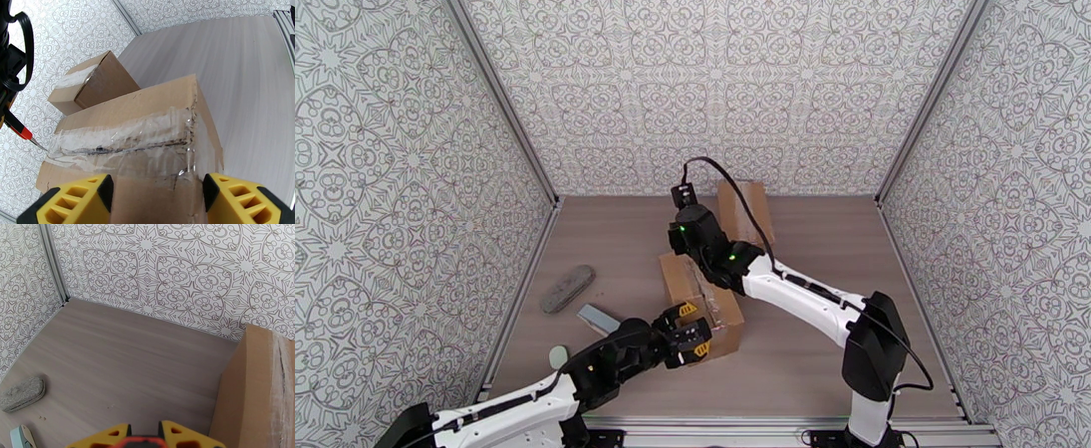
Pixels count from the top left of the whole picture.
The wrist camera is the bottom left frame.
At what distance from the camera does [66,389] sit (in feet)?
1.234

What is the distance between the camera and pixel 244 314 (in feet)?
1.377

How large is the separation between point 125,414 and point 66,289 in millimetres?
525

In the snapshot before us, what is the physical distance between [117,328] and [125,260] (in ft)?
0.634

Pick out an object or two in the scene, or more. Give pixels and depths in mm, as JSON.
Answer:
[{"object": "red-handled cutter", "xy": [141, 444], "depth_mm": 66}]

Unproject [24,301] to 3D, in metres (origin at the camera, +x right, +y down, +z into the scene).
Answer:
(-0.410, -0.117, 0.482)

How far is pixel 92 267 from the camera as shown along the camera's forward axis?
51.2cm

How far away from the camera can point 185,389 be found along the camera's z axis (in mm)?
373

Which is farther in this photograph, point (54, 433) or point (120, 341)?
point (120, 341)

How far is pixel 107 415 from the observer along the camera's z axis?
339 mm

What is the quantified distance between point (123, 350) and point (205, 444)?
0.400 metres

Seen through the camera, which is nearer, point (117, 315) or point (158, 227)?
point (158, 227)

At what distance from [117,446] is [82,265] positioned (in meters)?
0.570

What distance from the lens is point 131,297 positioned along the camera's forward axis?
1.787ft

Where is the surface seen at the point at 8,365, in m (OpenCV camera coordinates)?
(-0.477, 0.100, 0.462)

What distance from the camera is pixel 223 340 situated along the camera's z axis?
1.524 feet

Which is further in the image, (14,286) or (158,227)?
(14,286)

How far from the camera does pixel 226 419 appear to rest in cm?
23.5
